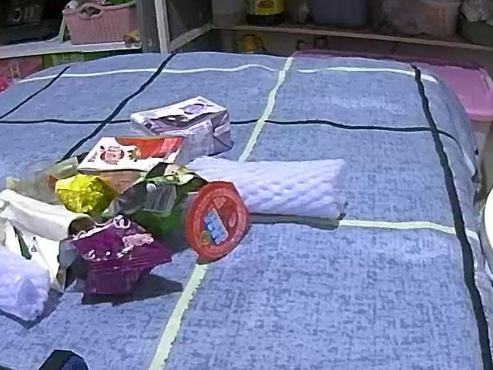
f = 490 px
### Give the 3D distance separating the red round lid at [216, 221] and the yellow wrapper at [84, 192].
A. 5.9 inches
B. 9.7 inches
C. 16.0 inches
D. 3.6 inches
D.

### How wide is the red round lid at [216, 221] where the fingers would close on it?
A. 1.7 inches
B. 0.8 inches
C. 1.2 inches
A.

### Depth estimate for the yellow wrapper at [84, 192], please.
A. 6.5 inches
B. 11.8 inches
B.

